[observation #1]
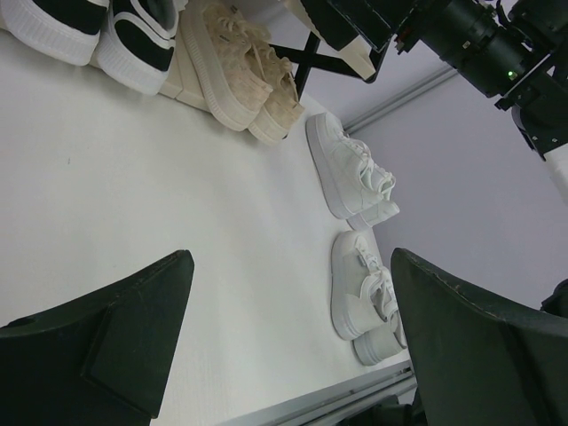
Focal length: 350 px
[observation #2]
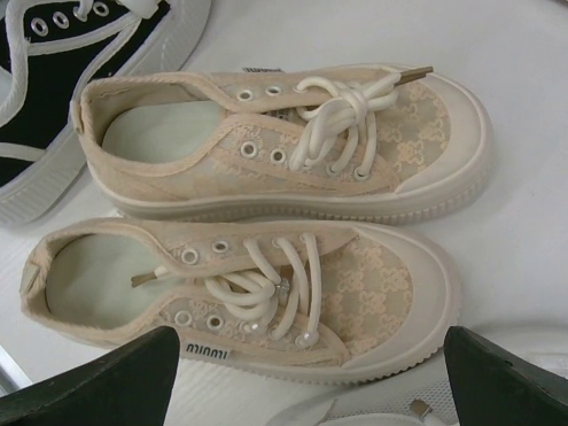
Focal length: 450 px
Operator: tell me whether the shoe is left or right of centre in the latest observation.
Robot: left
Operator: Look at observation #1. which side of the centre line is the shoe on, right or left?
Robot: left
